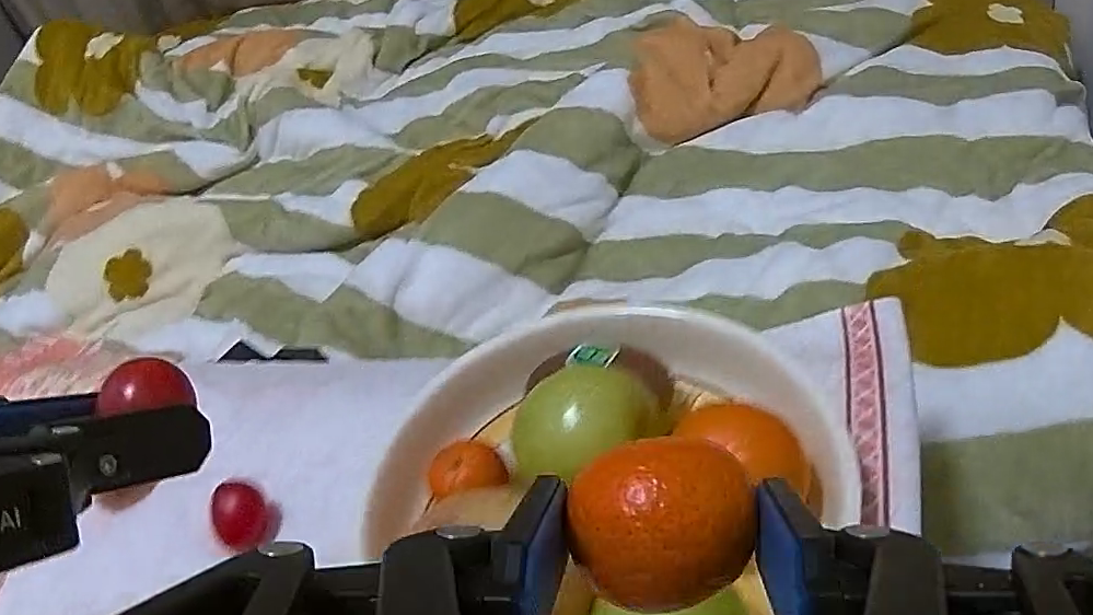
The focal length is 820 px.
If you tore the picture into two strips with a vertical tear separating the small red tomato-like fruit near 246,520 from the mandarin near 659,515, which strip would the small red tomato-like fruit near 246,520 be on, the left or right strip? left
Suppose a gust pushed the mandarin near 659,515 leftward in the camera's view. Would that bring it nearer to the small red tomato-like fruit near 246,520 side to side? yes
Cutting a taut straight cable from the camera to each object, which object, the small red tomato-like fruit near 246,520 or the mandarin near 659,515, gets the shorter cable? the mandarin
